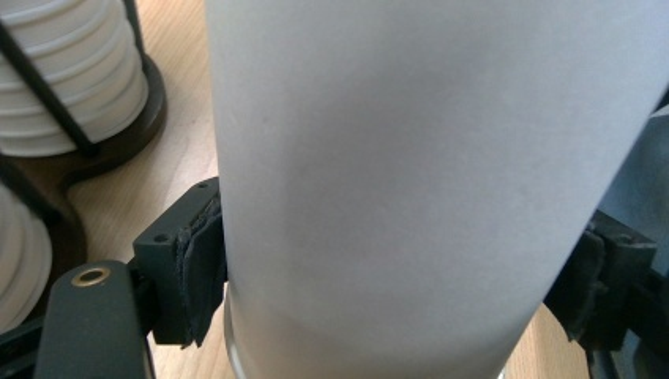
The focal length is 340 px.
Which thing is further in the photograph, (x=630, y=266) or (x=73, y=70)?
(x=73, y=70)

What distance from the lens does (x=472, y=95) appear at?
0.127 ft

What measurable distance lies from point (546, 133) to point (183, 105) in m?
0.215

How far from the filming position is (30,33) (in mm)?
120

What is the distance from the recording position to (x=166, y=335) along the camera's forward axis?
0.071 metres

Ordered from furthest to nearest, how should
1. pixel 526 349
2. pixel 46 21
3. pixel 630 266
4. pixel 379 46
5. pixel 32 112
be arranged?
pixel 526 349
pixel 32 112
pixel 46 21
pixel 630 266
pixel 379 46

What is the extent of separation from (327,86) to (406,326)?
41 millimetres

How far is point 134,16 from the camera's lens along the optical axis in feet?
0.582

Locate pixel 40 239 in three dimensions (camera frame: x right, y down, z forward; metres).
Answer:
(-0.120, 0.020, 0.138)

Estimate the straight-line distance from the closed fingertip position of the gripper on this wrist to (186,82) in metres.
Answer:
0.170

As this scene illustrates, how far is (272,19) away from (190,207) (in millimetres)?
51

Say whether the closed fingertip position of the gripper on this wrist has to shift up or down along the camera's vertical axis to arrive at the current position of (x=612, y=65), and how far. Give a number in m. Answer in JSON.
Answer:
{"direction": "up", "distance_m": 0.016}

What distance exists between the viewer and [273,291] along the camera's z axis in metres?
0.063

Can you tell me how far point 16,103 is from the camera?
0.136 m

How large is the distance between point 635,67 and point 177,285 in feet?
0.263

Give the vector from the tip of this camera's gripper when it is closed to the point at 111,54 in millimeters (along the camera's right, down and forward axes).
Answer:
(-110, -63, 41)

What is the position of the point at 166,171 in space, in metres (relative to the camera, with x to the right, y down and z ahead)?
(-0.093, -0.010, 0.190)

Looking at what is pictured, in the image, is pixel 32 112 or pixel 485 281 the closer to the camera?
pixel 485 281

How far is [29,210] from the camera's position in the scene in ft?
0.453

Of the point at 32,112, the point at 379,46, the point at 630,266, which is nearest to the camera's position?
the point at 379,46

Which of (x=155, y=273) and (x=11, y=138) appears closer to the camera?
(x=155, y=273)

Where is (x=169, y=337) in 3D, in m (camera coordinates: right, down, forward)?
(-0.035, 0.031, 0.072)

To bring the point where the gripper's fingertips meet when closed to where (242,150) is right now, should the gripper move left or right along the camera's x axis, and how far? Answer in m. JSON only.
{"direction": "left", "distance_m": 0.024}

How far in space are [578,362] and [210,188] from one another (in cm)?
22.2

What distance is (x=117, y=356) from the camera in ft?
0.160

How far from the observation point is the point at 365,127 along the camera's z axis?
0.042m

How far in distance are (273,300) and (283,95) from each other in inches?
1.54
